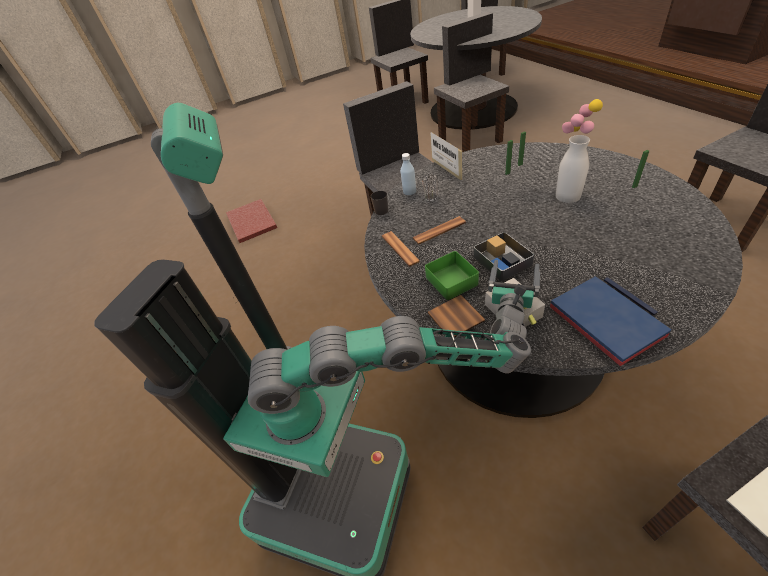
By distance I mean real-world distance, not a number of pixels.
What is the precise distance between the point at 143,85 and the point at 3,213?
1.912 m

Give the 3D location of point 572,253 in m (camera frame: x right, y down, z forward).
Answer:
(0.656, -0.120, 1.424)

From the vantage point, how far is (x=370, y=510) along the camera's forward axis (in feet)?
4.564

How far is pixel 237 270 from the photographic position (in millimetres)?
942

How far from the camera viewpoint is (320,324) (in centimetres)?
235.6

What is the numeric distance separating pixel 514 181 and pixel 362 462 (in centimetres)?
131.0

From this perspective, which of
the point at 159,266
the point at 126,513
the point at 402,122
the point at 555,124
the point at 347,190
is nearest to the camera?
the point at 159,266

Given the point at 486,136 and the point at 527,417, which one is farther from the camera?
the point at 486,136

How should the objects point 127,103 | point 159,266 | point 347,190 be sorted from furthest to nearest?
point 127,103
point 347,190
point 159,266

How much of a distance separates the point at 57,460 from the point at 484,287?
85.85 inches

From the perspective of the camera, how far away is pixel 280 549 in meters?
1.374

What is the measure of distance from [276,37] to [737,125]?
194.53 inches

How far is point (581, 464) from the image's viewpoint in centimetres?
163.4

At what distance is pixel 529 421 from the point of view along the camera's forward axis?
178.6 cm

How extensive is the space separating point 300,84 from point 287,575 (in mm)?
5370

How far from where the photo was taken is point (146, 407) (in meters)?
2.126

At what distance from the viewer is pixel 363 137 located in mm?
2417

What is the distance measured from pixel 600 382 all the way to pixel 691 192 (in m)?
0.859

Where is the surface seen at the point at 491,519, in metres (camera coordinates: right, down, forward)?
(0.405, 0.873, 1.544)

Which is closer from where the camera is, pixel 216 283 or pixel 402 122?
pixel 402 122

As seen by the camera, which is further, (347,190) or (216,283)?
(347,190)

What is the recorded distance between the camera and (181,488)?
1.799 m

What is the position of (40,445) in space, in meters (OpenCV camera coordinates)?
(-1.725, 0.791, 2.057)
